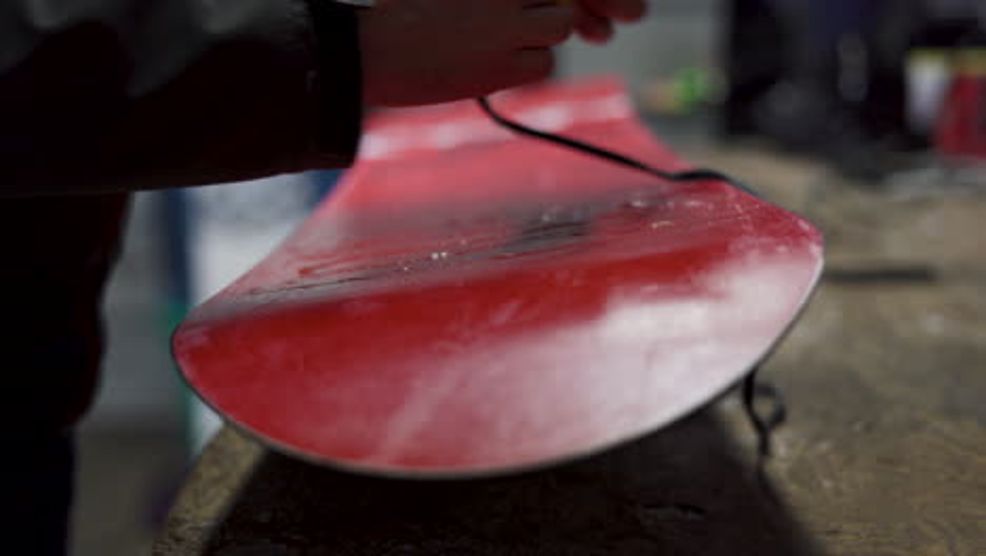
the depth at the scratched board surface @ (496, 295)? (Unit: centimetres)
46.1 cm
